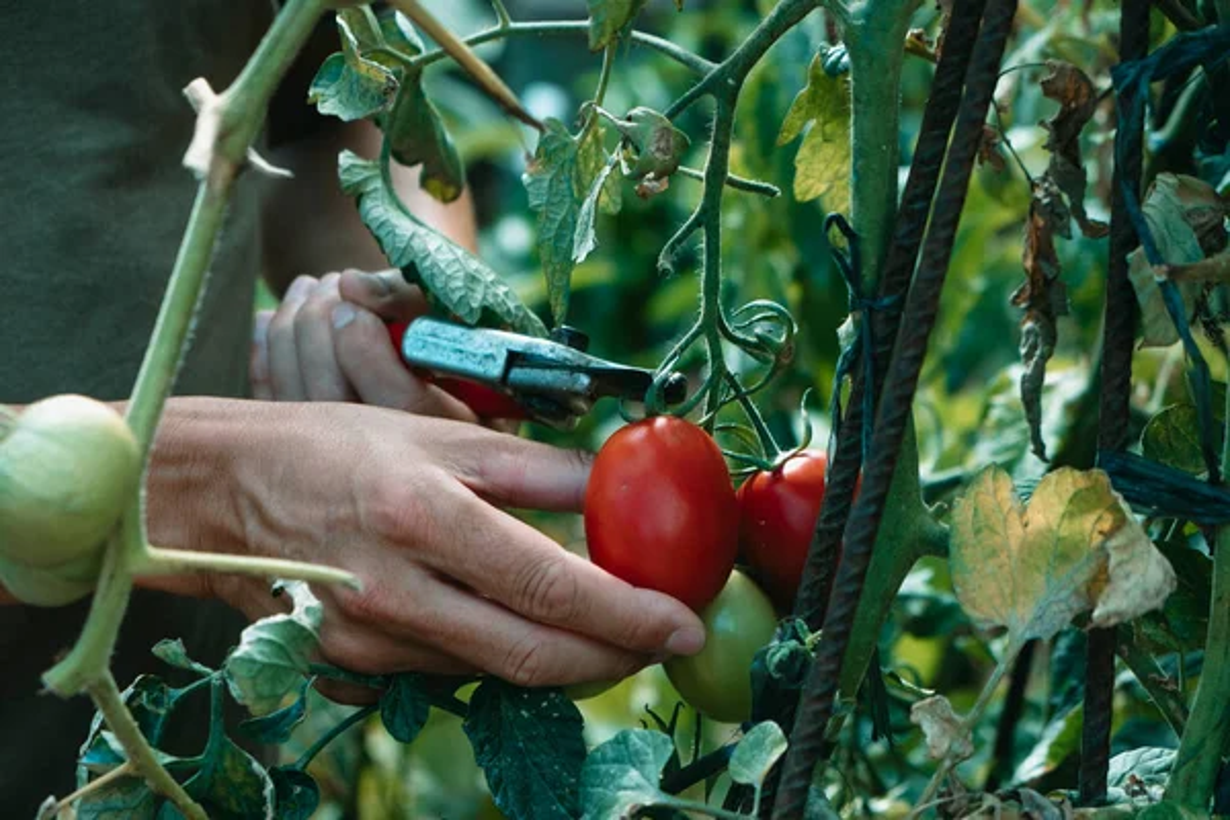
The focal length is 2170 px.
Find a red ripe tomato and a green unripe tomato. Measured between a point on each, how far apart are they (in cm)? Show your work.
Red ripe tomato: pixel (663, 509), depth ≈ 67.5 cm
Green unripe tomato: pixel (726, 652), depth ≈ 68.7 cm
Difference in the image plane ≈ 5.0 cm
Depth difference = 68.7 - 67.5 = 1.2 cm
Distance = sqrt(difference in the image plane^2 + depth difference^2) = sqrt(5.0^2 + 1.2^2) = 5.1 cm
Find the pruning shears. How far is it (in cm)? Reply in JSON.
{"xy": [523, 372], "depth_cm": 73.8}
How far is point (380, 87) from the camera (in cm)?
75.6
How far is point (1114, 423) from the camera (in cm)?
62.7
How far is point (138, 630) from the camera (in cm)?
92.7
